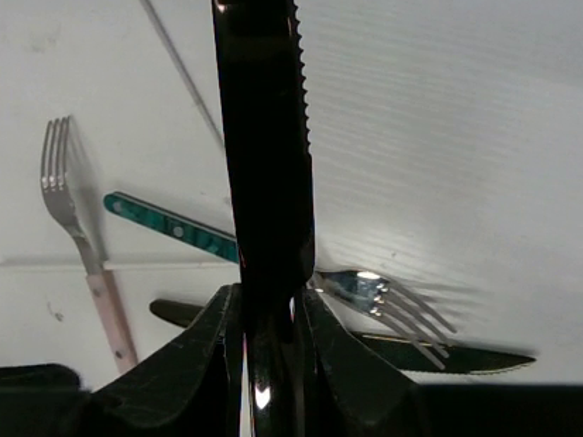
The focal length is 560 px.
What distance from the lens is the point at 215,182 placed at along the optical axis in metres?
0.30

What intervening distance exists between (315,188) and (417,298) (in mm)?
72

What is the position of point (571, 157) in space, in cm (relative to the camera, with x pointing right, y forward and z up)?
(11.1, 22.4, 2.4)

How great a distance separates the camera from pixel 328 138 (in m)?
0.27

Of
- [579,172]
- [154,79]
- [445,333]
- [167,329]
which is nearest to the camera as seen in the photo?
[579,172]

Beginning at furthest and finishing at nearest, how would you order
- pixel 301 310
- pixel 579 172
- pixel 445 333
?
pixel 445 333
pixel 579 172
pixel 301 310

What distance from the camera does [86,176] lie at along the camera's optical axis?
13.39 inches

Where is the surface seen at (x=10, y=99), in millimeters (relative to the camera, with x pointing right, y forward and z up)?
(-181, 349, 77)

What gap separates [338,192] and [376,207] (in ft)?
0.07

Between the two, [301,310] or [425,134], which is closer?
[301,310]

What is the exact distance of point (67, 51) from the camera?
1.043ft

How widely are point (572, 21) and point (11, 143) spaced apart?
328 mm

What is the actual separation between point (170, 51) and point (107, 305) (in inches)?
6.68

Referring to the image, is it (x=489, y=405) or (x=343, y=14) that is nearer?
(x=489, y=405)

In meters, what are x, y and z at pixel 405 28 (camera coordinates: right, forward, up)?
(0.048, 0.236, 0.080)

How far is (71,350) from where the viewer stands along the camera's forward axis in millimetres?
399

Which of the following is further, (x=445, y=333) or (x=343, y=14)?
(x=445, y=333)

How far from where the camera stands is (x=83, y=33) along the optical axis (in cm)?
30.8

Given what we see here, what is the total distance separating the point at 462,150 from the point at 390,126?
0.108 feet

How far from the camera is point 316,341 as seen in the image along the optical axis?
101mm

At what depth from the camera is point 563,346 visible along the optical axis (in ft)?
0.81

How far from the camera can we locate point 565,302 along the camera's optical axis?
0.793ft

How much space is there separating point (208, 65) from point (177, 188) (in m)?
0.07
